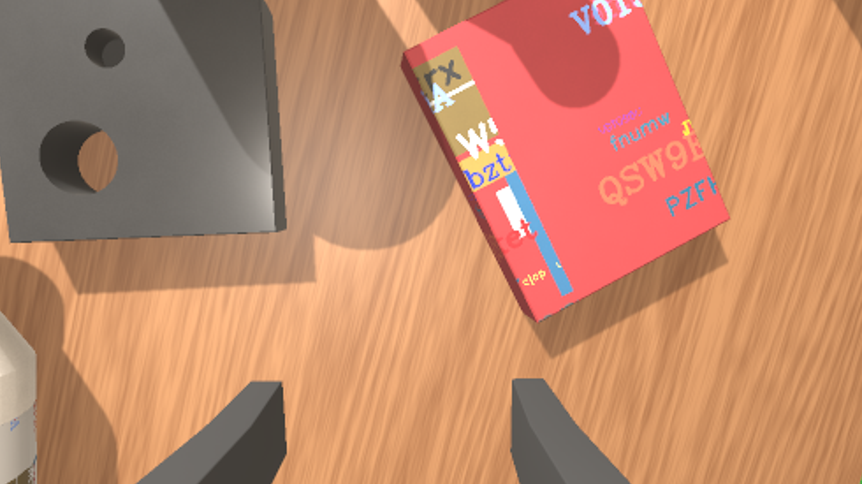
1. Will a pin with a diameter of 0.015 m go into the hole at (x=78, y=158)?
Yes.
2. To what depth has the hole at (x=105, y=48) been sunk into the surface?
0.012 m.
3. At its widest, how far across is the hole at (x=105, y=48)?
0.013 m.
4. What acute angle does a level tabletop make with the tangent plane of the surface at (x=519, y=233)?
0 deg.
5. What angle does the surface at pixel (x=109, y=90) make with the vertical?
90 deg.
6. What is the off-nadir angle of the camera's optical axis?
8 deg.
